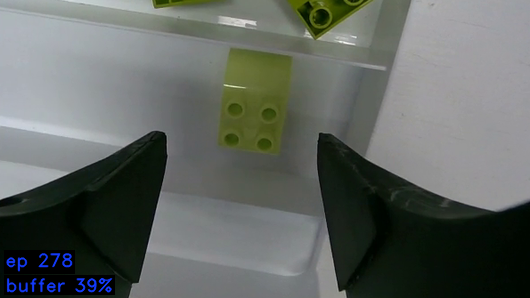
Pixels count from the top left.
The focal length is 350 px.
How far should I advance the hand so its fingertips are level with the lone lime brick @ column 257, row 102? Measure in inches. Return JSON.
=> {"estimate_in": 0.9}
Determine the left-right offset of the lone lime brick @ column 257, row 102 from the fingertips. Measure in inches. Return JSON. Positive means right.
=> {"right_in": 0.3}
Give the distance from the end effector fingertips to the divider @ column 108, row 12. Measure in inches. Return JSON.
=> {"estimate_in": 3.6}
